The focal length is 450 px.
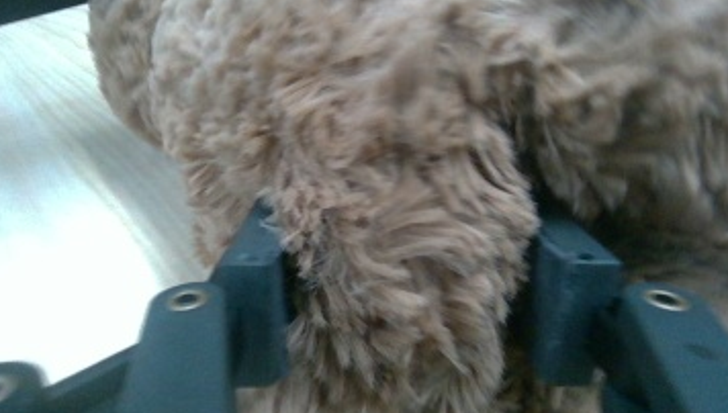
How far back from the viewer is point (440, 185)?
7.7 centimetres

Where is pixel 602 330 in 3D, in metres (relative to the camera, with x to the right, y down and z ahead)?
(0.039, 0.020, 0.074)

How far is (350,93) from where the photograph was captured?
8.0 cm

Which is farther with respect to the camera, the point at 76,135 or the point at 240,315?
the point at 76,135

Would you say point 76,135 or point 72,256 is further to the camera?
point 76,135

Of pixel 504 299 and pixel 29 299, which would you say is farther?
pixel 29 299

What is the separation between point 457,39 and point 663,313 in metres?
0.054

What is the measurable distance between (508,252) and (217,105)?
67 mm

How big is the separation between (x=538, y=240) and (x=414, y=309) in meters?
0.026

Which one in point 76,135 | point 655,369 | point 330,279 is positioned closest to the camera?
point 655,369

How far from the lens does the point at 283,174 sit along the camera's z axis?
8.4cm

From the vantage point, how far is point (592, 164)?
0.271 feet

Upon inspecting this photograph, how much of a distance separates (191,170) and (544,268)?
0.081 meters

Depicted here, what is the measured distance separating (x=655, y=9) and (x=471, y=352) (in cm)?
6.8

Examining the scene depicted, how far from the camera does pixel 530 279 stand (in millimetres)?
81

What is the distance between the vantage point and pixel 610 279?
0.073 m

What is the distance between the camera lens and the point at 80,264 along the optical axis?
0.185 metres

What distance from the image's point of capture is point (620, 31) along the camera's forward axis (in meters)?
0.078

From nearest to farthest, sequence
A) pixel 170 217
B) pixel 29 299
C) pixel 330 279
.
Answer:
pixel 330 279
pixel 29 299
pixel 170 217

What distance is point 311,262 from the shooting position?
0.079 metres

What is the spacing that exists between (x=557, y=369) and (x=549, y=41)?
0.057 meters

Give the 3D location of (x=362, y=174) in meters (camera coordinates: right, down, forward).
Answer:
(0.000, -0.006, 0.078)

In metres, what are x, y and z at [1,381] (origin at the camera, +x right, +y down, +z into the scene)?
(-0.045, 0.022, 0.055)
